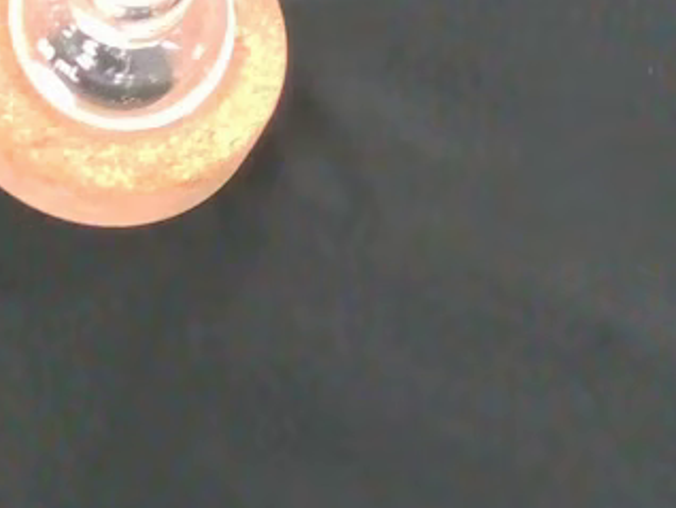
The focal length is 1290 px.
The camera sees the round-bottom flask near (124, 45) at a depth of 11.1 inches.
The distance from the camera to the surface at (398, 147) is 13.5 inches.
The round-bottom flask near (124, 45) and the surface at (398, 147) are 3.5 inches apart.
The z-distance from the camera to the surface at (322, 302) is 12.9 inches.
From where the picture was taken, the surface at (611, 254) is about 13.9 inches away.
